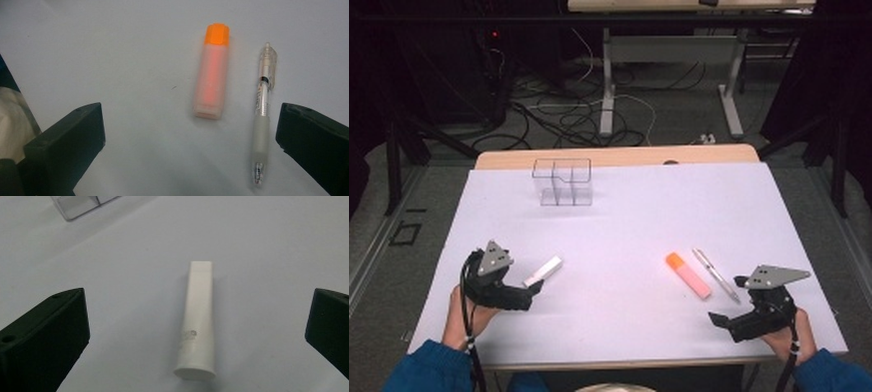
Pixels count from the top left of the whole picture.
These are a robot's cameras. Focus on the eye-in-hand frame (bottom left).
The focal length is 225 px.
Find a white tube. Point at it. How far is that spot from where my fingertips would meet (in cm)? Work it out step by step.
Where the fingertips would meet: at (200, 297), depth ~ 11.2 cm
White tube: at (197, 320), depth ~ 15.6 cm
Ahead = object depth - fingertip depth = 15.6 - 11.2 = 4.4 cm
Right of the fingertips ~ 0.2 cm
Down from the fingertips ~ 1.7 cm
Straight-line distance = sqrt(ahead**2 + right**2 + down**2) = sqrt(4.4**2 + 0.2**2 + 1.7**2) = 4.7 cm
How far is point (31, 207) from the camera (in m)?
0.286
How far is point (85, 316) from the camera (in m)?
0.087
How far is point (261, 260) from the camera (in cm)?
20.6
